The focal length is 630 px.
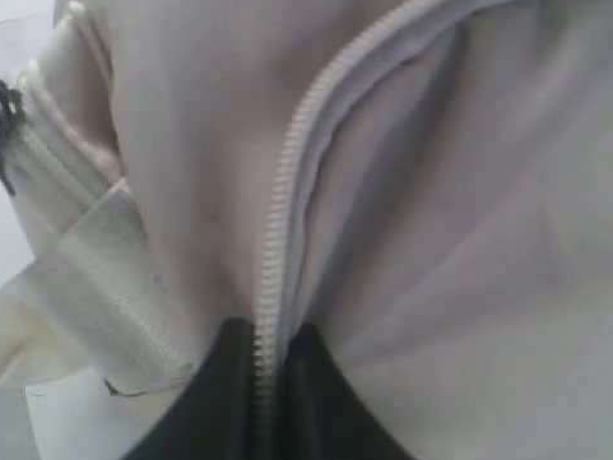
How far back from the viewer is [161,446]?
0.249 feet

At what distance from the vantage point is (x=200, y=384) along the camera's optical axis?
9.2cm

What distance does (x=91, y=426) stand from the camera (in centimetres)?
24.1

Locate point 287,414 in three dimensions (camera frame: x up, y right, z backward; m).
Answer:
(-0.027, -0.003, -0.093)

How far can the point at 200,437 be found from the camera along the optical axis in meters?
0.078

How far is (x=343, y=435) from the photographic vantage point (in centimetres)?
8.2

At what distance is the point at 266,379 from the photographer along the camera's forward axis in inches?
3.91

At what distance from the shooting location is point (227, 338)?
10.7cm

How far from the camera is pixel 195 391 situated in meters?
0.090

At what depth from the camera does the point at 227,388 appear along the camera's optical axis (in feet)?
0.297
